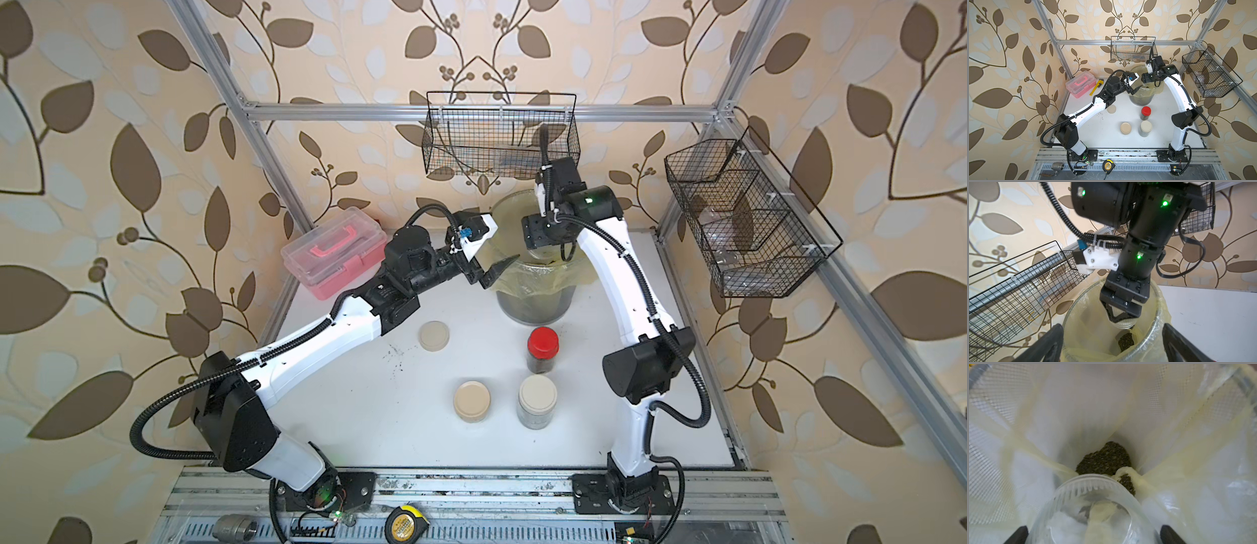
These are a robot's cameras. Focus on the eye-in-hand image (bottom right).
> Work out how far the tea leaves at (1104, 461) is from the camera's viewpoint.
Around 14.7 in.
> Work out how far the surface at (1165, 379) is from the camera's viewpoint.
Around 7.2 in.
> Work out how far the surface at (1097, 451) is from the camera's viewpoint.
Around 14.8 in.
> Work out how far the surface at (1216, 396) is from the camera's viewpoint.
Around 6.1 in.
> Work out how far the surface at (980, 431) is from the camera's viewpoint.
Around 5.0 in.
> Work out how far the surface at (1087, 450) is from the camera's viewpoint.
Around 14.1 in.
